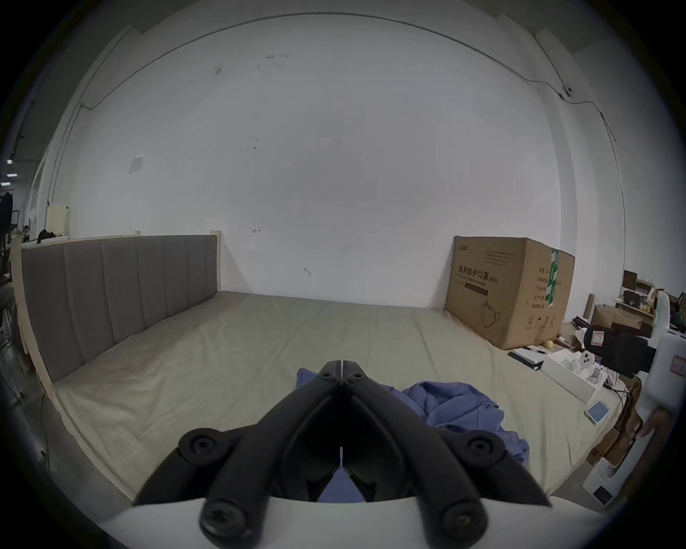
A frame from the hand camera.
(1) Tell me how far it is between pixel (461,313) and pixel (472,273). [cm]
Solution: 24.4
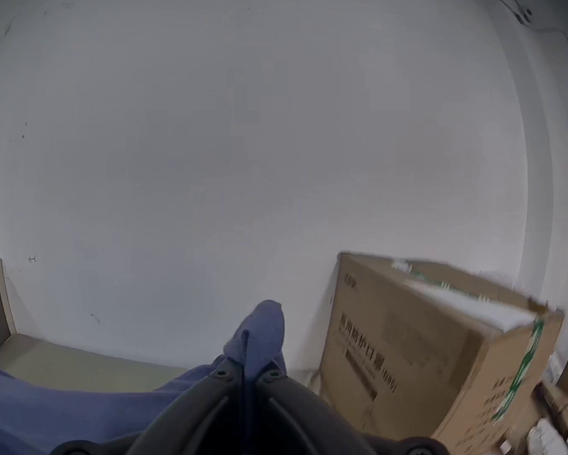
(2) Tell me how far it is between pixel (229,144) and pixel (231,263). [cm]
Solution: 39.5
